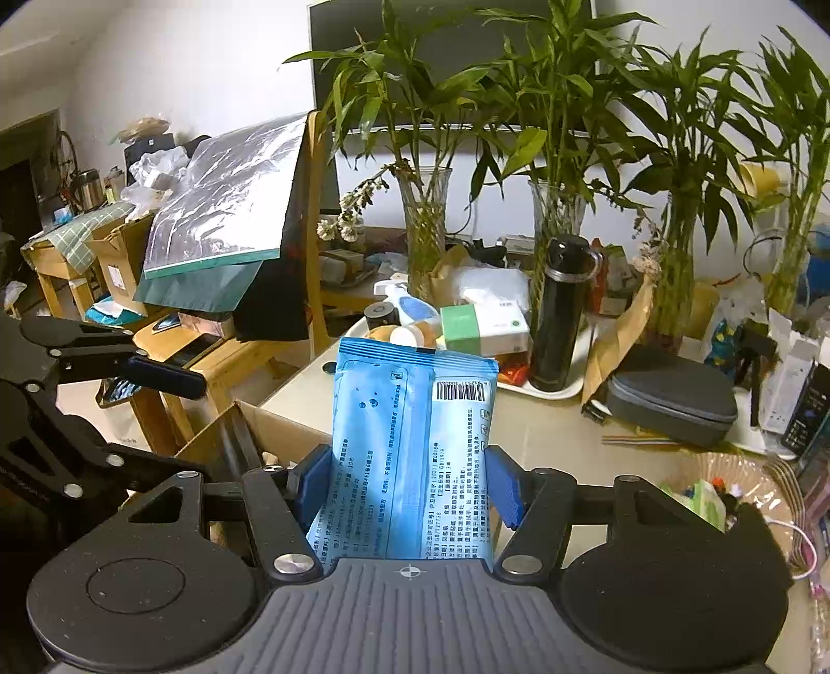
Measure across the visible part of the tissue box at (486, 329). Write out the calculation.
Physical size: about 13.2 cm
Edges: (443, 334), (528, 326)
Size in the image = sqrt((528 - 443)^2 + (334 - 326)^2) = 85 px
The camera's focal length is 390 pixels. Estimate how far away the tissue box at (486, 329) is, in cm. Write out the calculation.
Distance = focal length * physical size / size in the image = 390 * 13.2 / 85 = 60.6 cm
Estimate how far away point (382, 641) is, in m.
0.041
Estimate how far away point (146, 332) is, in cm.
89.1
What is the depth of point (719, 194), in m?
0.444
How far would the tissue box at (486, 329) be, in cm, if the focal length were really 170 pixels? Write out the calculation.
Distance = focal length * physical size / size in the image = 170 * 13.2 / 85 = 26.4 cm
